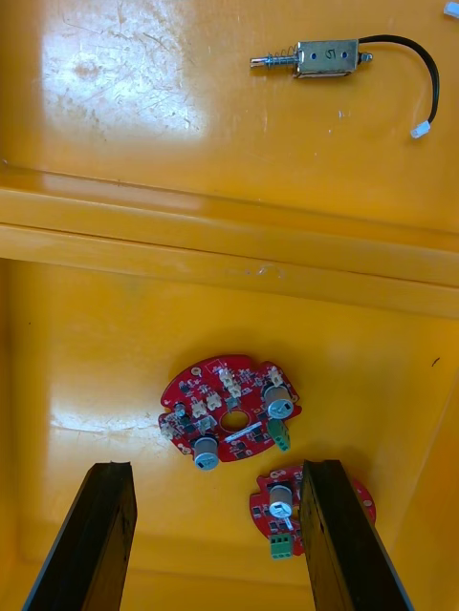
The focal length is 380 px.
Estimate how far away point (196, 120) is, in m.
0.21
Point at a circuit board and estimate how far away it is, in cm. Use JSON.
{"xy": [200, 399], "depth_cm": 24.4}
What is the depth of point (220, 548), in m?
0.30
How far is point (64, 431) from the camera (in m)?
0.27
